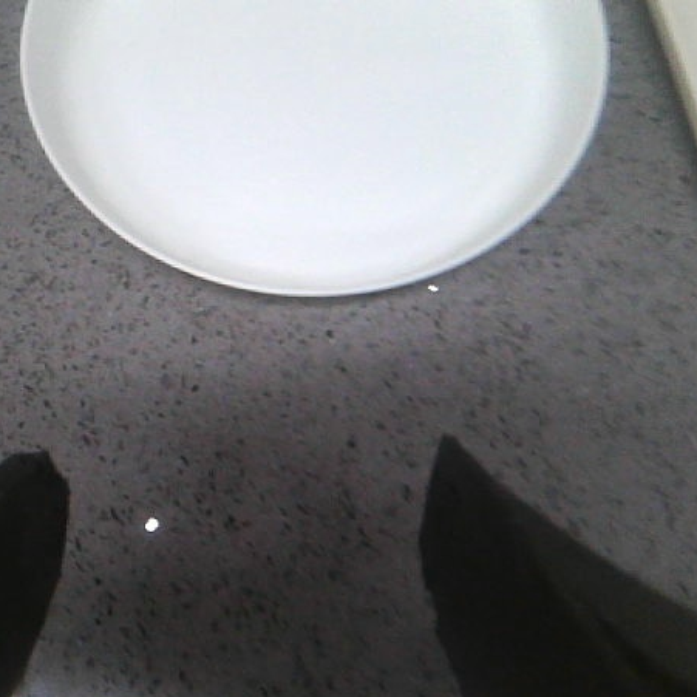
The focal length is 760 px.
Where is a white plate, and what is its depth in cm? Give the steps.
Pixel: (311, 139)
Edges: (44, 148), (584, 148)
Size in pixels = 584 − 44 = 540 px
Physical size ≈ 16.2 cm
Depth = focal length × physical size ÷ size in pixels = 760 × 16.2 ÷ 540 = 22.8 cm
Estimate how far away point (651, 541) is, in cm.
20.3
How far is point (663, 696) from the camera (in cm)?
6.4
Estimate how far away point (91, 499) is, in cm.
21.4
